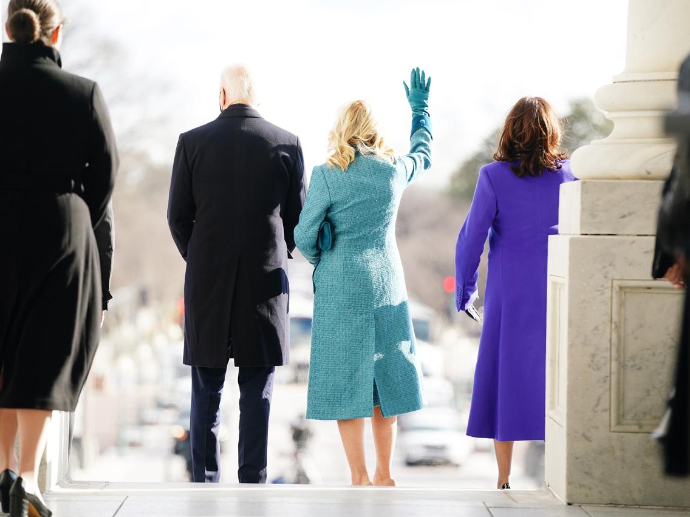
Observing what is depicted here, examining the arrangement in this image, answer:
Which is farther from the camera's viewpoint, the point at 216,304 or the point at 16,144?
the point at 216,304

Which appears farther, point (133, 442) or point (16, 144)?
point (133, 442)

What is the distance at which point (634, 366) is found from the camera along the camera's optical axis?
7850 mm

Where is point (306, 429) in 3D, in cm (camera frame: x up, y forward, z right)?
(-340, 4203, -76)

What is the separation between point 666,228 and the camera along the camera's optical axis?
182 inches

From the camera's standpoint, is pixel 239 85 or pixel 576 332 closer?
pixel 576 332

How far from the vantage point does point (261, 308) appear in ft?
30.5

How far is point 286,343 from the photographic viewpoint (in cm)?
944

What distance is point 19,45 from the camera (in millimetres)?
6971

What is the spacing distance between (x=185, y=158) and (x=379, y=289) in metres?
1.04

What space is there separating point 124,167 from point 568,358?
54.9m

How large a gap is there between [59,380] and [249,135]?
259cm

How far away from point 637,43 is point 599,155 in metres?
0.65

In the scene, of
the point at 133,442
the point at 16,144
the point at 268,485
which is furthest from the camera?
the point at 133,442

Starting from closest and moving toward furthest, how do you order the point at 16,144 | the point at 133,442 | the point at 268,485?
the point at 16,144, the point at 268,485, the point at 133,442

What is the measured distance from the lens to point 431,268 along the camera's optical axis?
75.6 m

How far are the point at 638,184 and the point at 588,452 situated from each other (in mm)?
1008

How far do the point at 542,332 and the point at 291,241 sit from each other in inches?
46.7

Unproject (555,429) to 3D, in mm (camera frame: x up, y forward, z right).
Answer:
(-668, 8264, 819)

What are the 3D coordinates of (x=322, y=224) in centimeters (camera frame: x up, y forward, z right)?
(14, 899, -10)

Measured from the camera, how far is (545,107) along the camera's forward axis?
9.25 m

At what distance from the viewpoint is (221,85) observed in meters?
9.47

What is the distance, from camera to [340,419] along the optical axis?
9194mm
